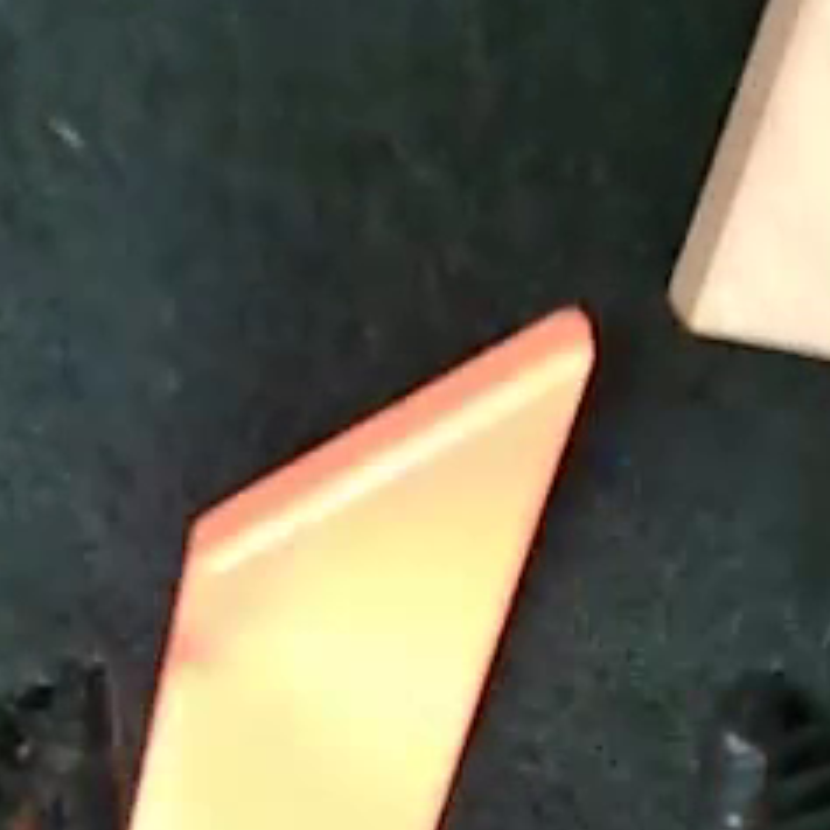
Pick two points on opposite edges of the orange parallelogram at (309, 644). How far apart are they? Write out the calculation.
Physical size ≈ 2.6 cm
Edge pixels: (179, 601), (478, 701)
Apparent size = √((478 - 179)² + (701 - 601)²) = 315 px
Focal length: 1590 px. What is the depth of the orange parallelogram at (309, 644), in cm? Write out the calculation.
Depth = focal length × physical size / apparent size = 1590 × 2.6 / 315 = 13.1 cm
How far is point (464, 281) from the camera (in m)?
0.122
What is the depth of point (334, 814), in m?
0.136
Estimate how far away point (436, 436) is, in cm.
12.0
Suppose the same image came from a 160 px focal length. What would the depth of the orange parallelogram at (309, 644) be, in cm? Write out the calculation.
Depth = focal length × physical size / apparent size = 160 × 2.6 / 315 = 1.3 cm
